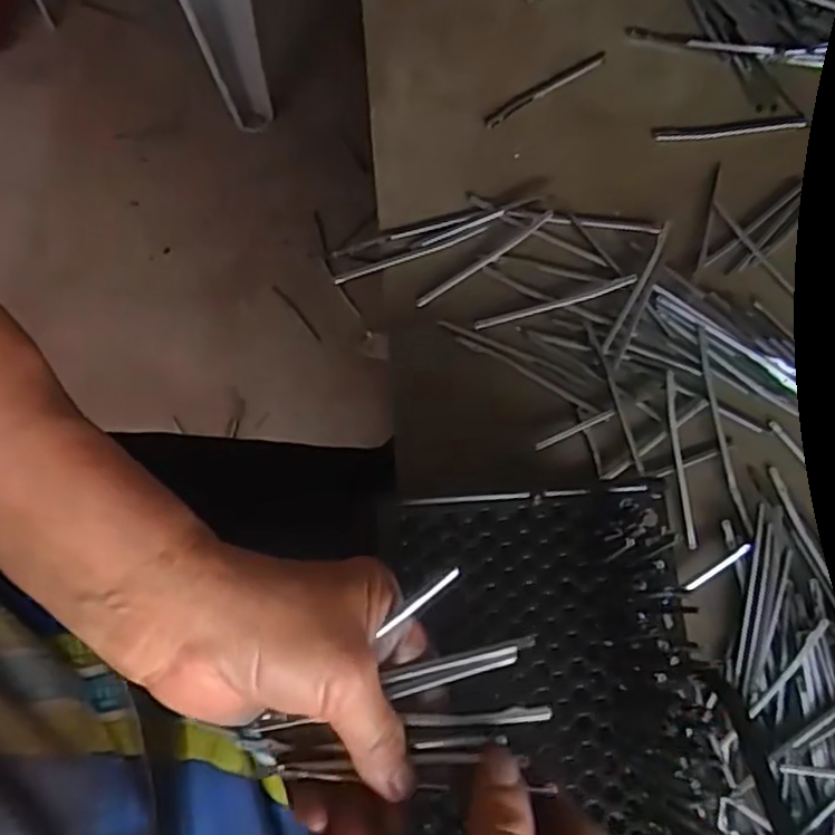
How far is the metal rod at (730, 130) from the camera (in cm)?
53.3
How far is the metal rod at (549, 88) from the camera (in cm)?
52.8
